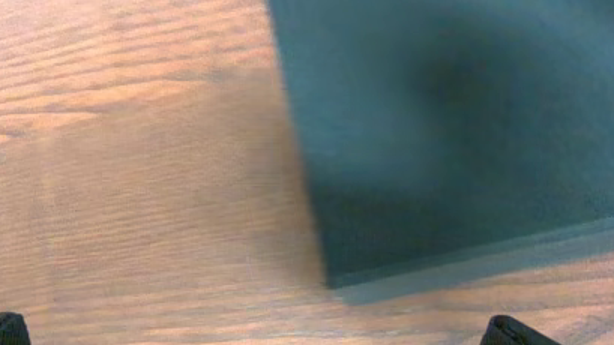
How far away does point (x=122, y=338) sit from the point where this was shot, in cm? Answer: 28 centimetres.
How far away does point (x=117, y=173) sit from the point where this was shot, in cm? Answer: 32 centimetres.
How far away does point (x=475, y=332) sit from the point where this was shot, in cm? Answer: 26 centimetres.
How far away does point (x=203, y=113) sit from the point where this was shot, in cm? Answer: 32 centimetres.
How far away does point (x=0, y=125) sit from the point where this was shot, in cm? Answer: 35 centimetres.
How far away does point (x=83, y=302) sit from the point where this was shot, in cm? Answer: 29 centimetres.
